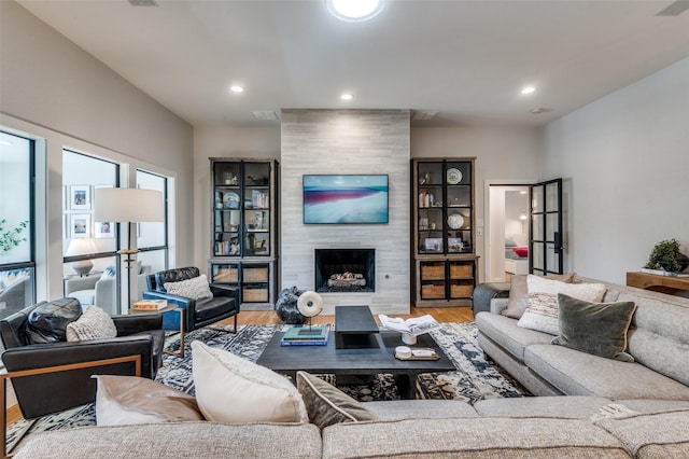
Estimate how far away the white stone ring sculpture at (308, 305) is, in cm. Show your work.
Endpoints: (309, 290), (309, 317)
Real size ≈ 21.4 cm
Size in pixels = 317 - 290 = 27 px
Focal length ≈ 300 px
Distance from the camera = focal length × real size / size in pixels = 300 × 21.4 / 27 = 237.8 cm
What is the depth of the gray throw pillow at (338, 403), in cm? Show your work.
Endpoints: (297, 371), (373, 420)
Real size ≈ 27.1 cm
Size in pixels = √((373 - 297)² + (420 - 371)²) = 90 px
Distance from the camera = focal length × real size / size in pixels = 300 × 27.1 / 90 = 90.3 cm
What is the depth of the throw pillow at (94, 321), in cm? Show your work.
Endpoints: (65, 330), (117, 330)
Real size ≈ 34.9 cm
Size in pixels = 117 - 65 = 52 px
Distance from the camera = focal length × real size / size in pixels = 300 × 34.9 / 52 = 201.3 cm
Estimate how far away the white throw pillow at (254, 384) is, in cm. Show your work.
Endpoints: (194, 394), (301, 394)
Real size ≈ 29.9 cm
Size in pixels = 301 - 194 = 107 px
Distance from the camera = focal length × real size / size in pixels = 300 × 29.9 / 107 = 83.8 cm
